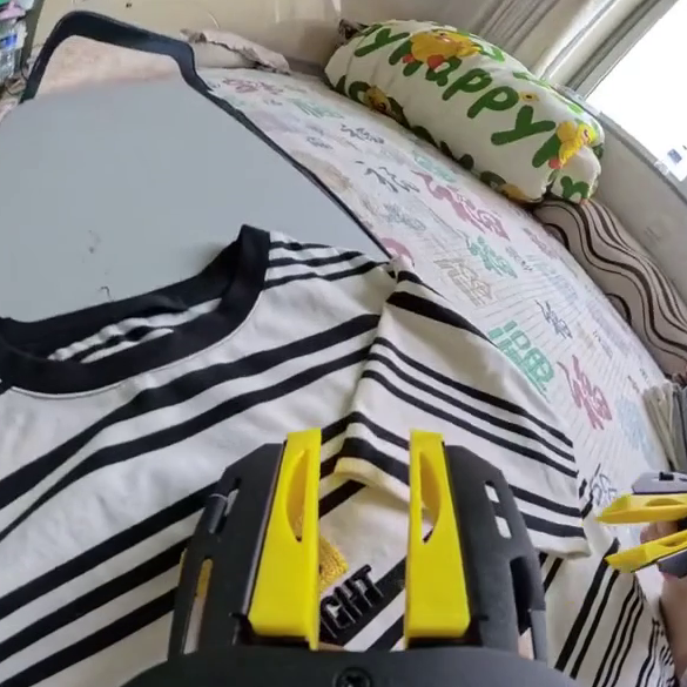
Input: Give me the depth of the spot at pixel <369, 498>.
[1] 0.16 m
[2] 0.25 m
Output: [1]
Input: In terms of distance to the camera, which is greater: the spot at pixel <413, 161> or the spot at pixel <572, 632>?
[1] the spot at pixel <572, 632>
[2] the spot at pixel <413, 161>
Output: [2]
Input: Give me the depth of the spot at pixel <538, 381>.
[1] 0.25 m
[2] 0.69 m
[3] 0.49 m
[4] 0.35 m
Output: [4]
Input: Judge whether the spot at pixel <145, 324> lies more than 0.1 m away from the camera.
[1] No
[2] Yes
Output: [2]
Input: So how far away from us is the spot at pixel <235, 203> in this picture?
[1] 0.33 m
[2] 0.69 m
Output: [1]
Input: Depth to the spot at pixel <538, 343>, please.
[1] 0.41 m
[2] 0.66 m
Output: [1]
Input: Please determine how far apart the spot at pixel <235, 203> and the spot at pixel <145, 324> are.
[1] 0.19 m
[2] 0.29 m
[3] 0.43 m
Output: [1]
